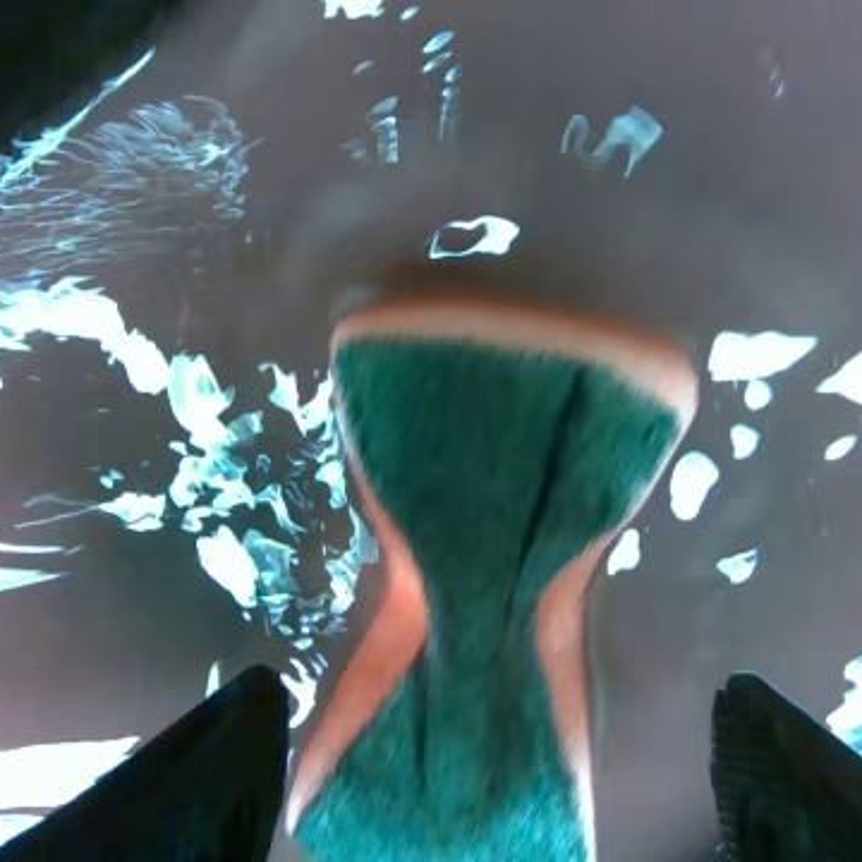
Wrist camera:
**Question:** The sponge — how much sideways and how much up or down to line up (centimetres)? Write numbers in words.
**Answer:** Right by zero centimetres, up by three centimetres.

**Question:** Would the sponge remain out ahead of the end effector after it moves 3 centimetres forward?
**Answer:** Nope.

